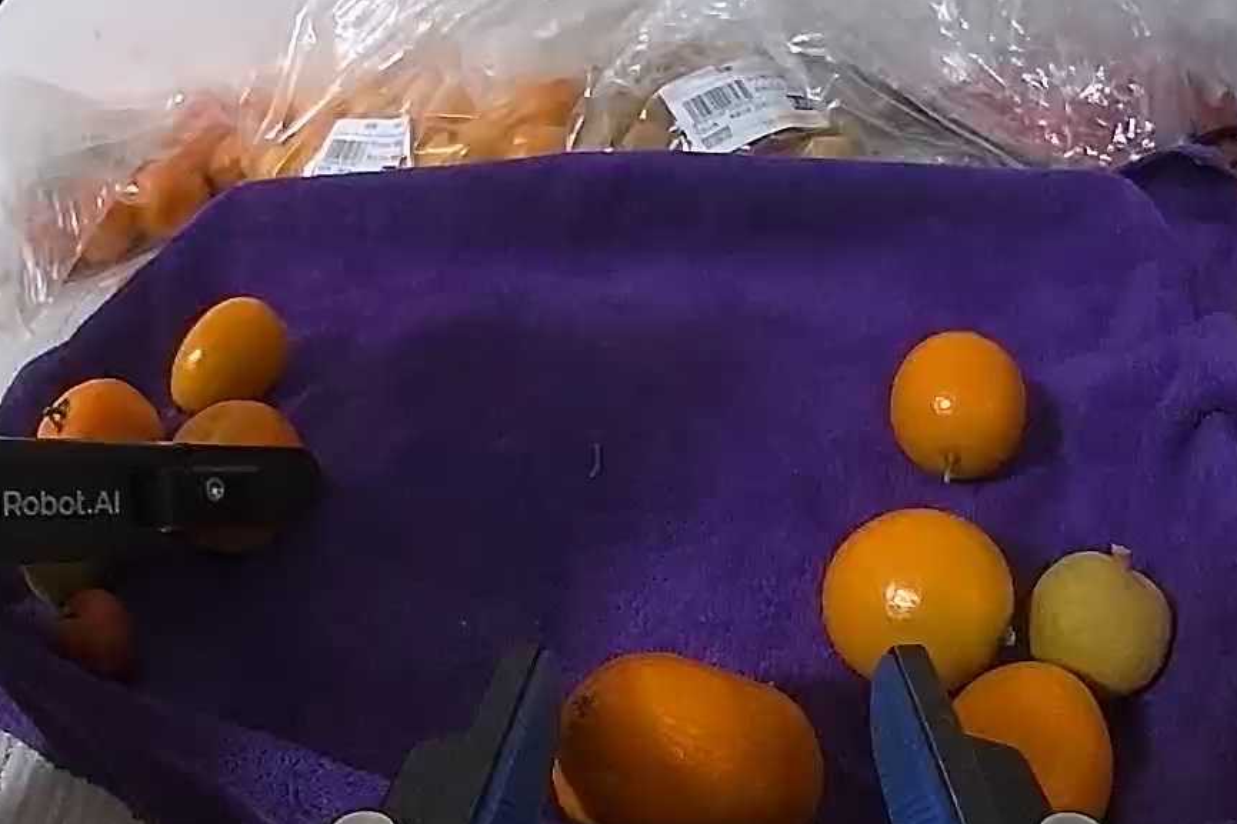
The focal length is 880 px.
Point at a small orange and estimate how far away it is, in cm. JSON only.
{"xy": [957, 400], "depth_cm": 18.5}
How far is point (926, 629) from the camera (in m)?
0.145
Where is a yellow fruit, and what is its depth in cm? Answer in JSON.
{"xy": [1100, 620], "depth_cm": 14.2}
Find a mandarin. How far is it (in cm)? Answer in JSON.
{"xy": [690, 756], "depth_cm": 11.8}
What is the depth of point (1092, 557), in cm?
15.1
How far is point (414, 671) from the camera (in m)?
0.175
